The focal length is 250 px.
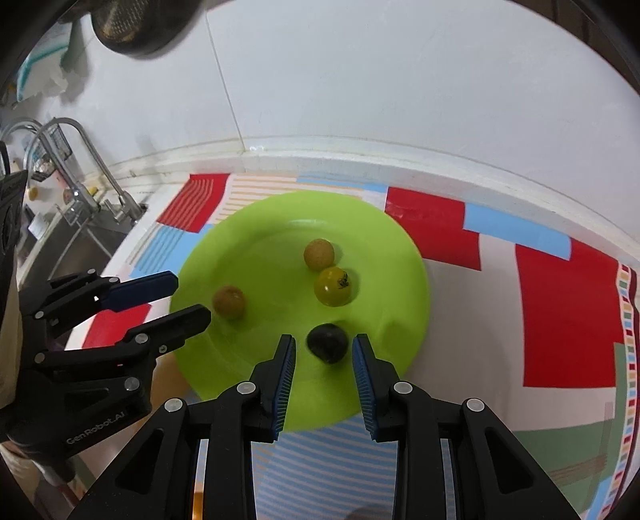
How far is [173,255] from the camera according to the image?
0.823 feet

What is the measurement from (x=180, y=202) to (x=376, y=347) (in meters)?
0.309

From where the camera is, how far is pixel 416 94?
0.167 meters

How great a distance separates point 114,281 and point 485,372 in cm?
27.0

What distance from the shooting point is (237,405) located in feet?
0.215

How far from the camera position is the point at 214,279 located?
0.212 m

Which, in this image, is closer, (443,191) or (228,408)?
(228,408)

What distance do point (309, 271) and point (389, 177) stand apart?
133mm

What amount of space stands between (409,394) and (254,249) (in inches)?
7.71

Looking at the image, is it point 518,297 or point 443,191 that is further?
point 443,191

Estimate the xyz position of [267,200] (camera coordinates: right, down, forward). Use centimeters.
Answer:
(-5.9, -7.9, 24.6)

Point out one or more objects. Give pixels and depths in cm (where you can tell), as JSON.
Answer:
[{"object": "tan fruit", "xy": [319, 254], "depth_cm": 19.6}, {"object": "brown fruit", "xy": [229, 301], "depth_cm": 17.9}, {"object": "green plate", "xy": [248, 248], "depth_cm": 23.1}, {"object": "tap", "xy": [80, 187]}, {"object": "black fruit", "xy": [327, 343], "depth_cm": 15.3}]

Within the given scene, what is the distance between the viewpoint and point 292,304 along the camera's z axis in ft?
0.645

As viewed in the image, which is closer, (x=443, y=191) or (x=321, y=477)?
(x=321, y=477)

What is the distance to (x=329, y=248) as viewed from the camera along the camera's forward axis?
0.646 feet

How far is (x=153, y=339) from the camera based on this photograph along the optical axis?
3.82 inches

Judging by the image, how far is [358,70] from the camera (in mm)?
165

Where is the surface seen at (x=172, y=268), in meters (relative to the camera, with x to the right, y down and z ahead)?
(-0.170, -0.008, 0.240)
